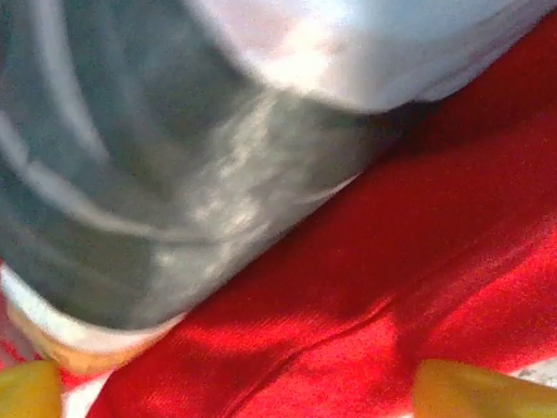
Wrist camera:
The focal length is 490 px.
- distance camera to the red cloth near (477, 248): 7.9cm
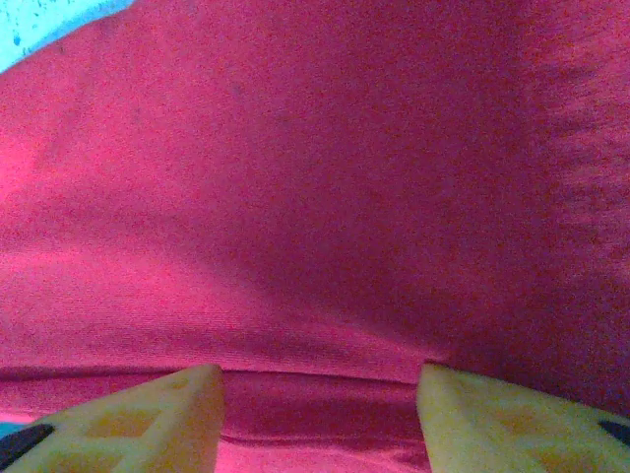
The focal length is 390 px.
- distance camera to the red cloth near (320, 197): 9.1cm
